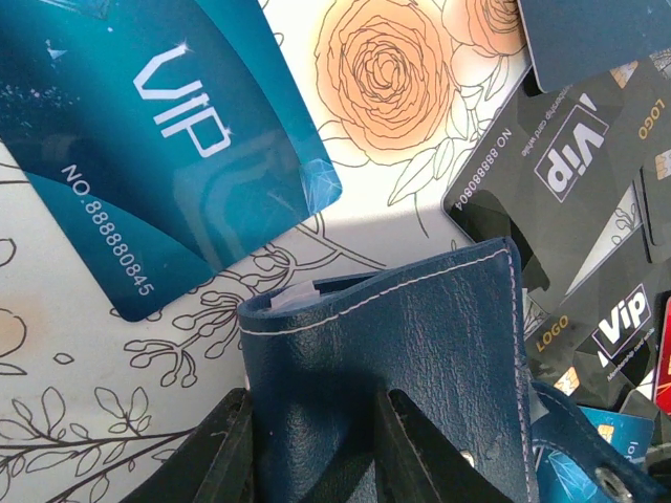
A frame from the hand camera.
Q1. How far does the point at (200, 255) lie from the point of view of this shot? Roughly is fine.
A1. 4 inches

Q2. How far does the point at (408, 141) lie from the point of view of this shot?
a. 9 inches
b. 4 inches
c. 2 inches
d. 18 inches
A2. b

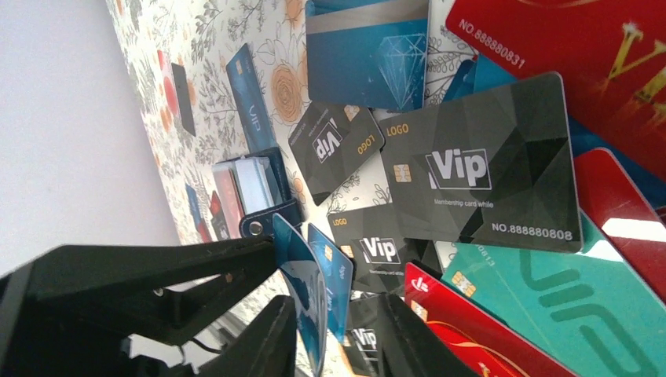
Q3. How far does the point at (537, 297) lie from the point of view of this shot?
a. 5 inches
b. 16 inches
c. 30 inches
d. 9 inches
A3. a

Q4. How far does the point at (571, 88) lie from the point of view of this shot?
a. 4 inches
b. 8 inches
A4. a

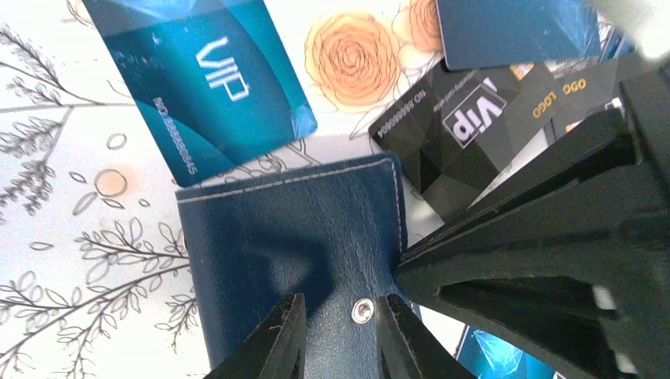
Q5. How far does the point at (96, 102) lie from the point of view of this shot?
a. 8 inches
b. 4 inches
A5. b

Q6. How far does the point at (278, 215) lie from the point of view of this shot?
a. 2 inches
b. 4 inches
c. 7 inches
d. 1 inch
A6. b

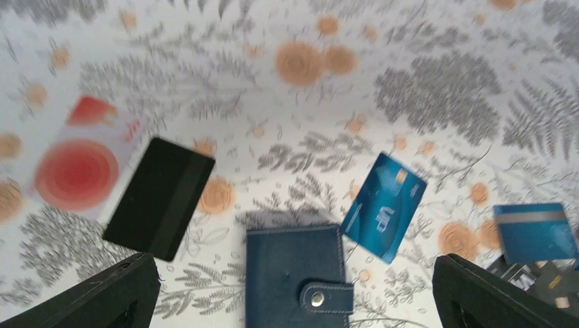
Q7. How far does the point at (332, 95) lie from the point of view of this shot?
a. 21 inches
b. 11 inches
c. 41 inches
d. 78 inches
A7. b

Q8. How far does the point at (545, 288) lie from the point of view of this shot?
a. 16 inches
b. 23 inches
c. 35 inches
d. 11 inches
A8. d

